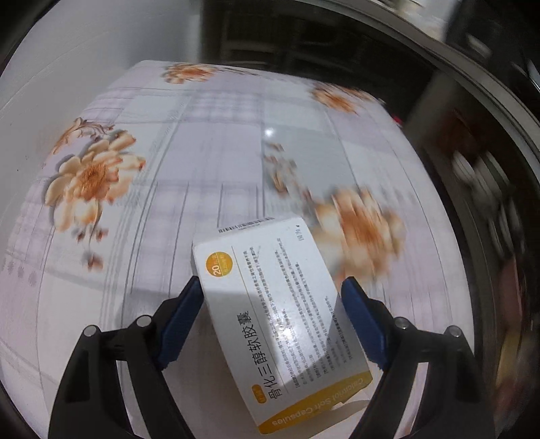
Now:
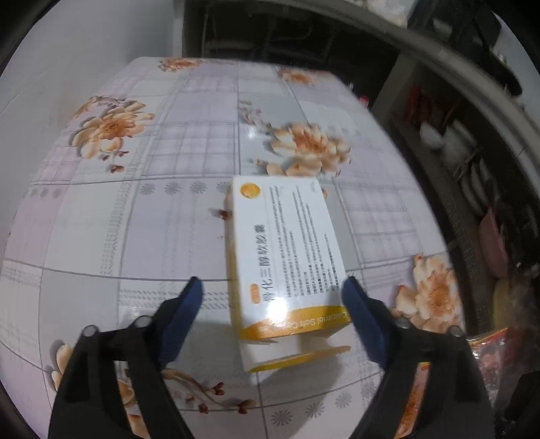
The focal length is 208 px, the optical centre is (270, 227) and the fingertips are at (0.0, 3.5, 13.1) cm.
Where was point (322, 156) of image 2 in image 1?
[374, 250]
